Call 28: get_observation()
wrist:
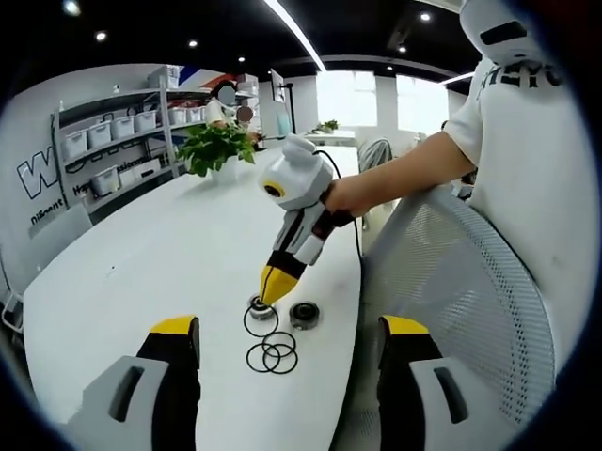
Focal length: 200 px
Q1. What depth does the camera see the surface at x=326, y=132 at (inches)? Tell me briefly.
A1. The camera is 164 inches from the surface at x=326, y=132.

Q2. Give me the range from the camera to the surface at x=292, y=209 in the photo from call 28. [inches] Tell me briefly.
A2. Around 10 inches.

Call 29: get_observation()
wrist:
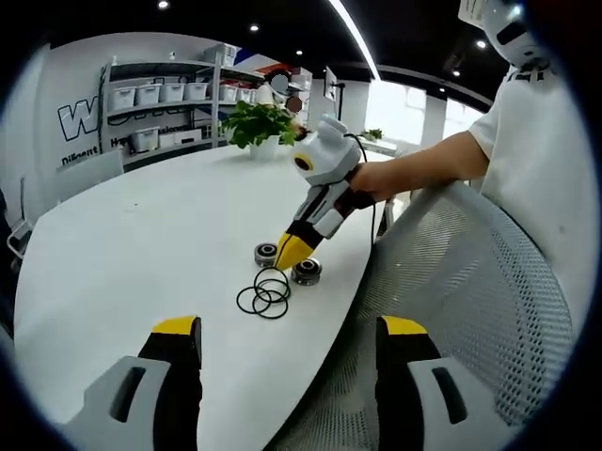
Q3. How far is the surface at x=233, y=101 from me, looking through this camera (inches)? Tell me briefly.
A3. The depth is 92 inches.

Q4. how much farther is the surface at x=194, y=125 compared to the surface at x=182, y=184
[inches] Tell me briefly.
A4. It's 70 inches farther away.

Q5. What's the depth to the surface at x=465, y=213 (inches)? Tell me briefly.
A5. About 7 inches from the camera.

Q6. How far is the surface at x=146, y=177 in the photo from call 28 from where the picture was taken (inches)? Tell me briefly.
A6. Close to 71 inches.

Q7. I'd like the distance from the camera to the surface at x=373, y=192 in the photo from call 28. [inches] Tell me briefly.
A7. Looks like 10 inches.

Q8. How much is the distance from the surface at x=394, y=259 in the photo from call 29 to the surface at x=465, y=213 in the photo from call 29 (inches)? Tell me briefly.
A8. It's about 5 inches.

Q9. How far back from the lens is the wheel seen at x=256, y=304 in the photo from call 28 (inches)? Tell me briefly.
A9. That's 11 inches.

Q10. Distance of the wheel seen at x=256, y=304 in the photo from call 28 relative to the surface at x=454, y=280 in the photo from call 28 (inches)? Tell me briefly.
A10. About 10 inches.

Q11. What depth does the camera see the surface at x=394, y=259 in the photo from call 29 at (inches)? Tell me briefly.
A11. I'd say 11 inches.

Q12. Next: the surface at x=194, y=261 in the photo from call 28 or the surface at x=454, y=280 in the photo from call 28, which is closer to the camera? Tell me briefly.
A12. The surface at x=454, y=280 in the photo from call 28 is the nearer one.

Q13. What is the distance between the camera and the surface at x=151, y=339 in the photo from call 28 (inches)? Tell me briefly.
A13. It's 3 inches away.

